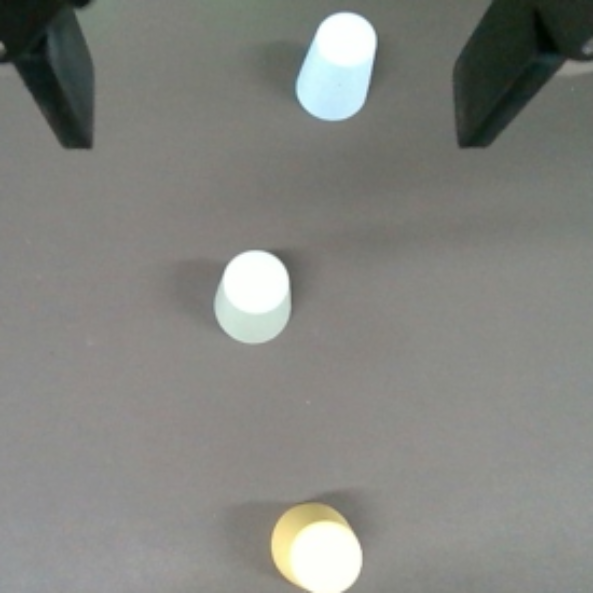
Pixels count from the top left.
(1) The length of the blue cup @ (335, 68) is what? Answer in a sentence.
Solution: The longest measurement of the blue cup @ (335, 68) is around 0.106 metres.
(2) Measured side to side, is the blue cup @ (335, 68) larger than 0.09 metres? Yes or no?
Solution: no
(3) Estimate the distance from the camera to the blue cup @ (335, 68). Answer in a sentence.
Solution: Along the camera's viewing axis, the blue cup @ (335, 68) is 0.577 metres out.
